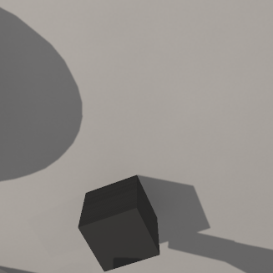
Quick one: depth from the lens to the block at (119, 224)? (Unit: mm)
122

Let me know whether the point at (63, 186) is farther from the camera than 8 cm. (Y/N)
Y

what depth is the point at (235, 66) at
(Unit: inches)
4.8

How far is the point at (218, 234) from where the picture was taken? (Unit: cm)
15.0

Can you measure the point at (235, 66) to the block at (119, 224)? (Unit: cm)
6.3

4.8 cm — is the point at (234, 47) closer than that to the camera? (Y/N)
N

